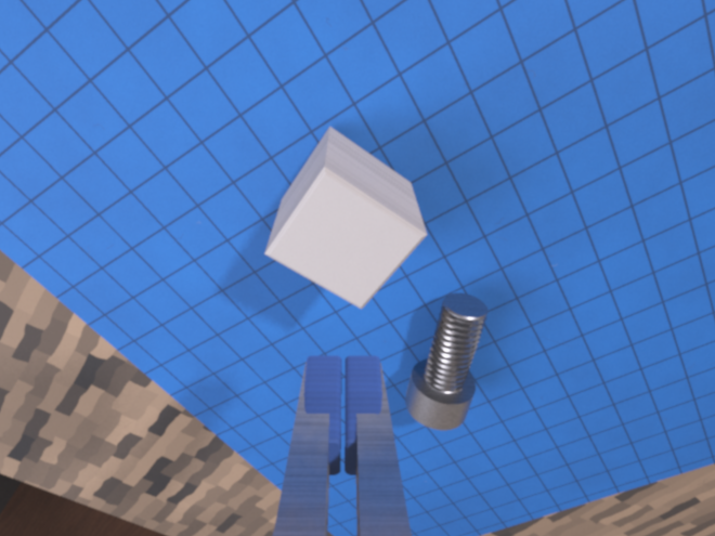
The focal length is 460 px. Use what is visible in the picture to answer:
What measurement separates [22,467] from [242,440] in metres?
0.142

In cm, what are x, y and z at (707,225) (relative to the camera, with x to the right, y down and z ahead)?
(14.8, -1.8, 19.9)

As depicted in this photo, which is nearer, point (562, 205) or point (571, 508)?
point (562, 205)

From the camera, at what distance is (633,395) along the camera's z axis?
25.1cm

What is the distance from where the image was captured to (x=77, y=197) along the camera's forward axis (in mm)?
187

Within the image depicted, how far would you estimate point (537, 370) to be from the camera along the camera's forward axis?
241 millimetres

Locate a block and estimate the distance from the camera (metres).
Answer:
[346, 221], 0.141 metres

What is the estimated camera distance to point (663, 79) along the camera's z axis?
0.552ft

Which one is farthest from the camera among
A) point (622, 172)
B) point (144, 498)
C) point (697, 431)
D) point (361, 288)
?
point (144, 498)

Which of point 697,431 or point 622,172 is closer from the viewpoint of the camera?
point 622,172

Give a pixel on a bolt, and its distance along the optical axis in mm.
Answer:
[447,365], 207 mm

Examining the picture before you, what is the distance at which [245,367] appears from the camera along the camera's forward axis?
237mm

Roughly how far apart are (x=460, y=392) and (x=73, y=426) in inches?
8.60

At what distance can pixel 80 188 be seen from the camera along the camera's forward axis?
0.185 meters

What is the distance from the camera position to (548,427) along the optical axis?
263mm

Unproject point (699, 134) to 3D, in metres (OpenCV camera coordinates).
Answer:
(0.130, -0.050, 0.179)

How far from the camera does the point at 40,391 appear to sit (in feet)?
0.801

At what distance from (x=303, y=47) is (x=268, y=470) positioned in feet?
0.781

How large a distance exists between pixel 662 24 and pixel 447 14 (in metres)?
0.073
